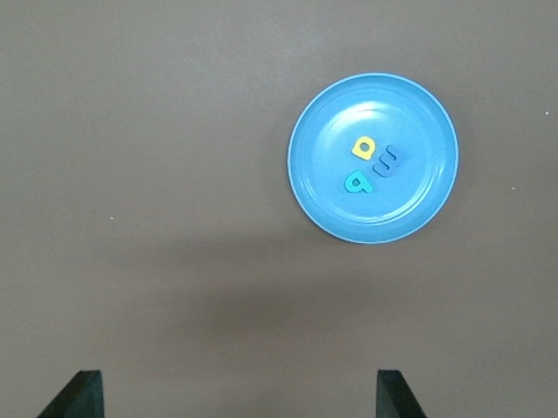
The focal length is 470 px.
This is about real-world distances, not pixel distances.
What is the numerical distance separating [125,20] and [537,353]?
2.163ft

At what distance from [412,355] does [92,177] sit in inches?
18.22

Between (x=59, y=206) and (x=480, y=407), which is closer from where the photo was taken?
(x=59, y=206)

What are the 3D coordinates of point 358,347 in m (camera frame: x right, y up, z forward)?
(0.102, -0.179, 0.601)

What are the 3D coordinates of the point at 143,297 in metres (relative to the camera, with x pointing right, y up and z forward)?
(-0.173, -0.113, 0.589)

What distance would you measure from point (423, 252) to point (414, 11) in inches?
11.29

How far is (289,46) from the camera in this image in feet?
1.77

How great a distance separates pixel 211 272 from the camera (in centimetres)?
58.4

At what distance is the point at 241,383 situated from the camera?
60.9 cm

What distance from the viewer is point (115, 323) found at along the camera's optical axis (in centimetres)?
59.4

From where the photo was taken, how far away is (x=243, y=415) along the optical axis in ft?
2.02

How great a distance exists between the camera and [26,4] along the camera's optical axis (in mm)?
529

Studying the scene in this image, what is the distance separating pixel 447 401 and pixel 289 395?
0.21 meters

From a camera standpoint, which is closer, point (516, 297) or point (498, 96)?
point (498, 96)

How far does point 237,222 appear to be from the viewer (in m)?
0.57

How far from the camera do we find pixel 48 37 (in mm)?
535

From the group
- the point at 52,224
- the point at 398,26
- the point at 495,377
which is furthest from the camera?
the point at 495,377

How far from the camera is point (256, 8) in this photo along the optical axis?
1.746ft

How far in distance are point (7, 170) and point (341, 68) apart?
0.42 meters

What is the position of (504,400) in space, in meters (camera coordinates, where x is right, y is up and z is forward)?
(0.298, -0.253, 0.615)

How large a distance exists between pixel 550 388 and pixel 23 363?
695 millimetres

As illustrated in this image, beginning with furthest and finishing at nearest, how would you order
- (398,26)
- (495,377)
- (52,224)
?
(495,377)
(52,224)
(398,26)

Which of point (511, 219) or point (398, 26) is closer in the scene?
point (398, 26)
